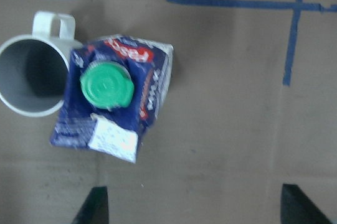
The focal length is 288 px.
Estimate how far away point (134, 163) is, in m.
0.439
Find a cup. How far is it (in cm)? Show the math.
Pixel: (27, 76)
Opposite edges: (18, 112), (48, 12)
Apparent size = √((48 - 18)² + (112 - 12)²) = 104 px
Real size ≈ 12.2 cm
Distance = focal length · real size / apparent size = 288 · 12.2 / 104 = 33.8 cm
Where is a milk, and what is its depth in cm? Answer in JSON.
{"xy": [114, 95], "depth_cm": 22.7}
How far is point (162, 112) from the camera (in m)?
0.420
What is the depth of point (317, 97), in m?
0.411
